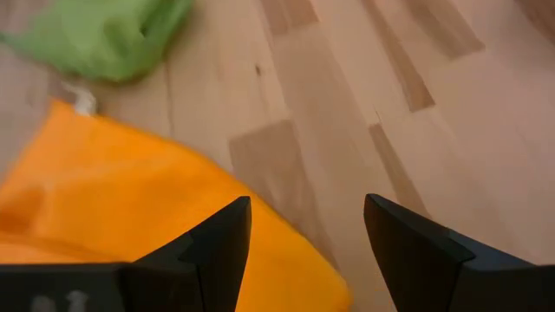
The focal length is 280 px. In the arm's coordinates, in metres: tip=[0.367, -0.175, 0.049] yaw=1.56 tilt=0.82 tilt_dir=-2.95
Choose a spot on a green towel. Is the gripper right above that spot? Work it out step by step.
Green towel: at (101, 38)
Going straight down, the gripper lands at: (320, 234)
Error right in the picture: about -0.171 m
Error up in the picture: about 0.164 m
Picture right, in the arm's axes = (cos(yaw), sin(yaw)) = (cos(1.56), sin(1.56)) = (0.011, 1.000)
Picture up, in the arm's axes = (-sin(yaw), cos(yaw)) = (-1.000, 0.011)
Move = error right * picture right + error up * picture up = -0.171 * (0.011, 1.000) + 0.164 * (-1.000, 0.011) = (-0.166, -0.169) m
Goal = tip + move = (0.367, -0.175) + (-0.166, -0.169) = (0.201, -0.344) m
Distance to move = sqrt((-0.166)^2 + (-0.169)^2) = 0.237 m
Lined up (within 0.02 m)? 0.237 >= 0.02, so no
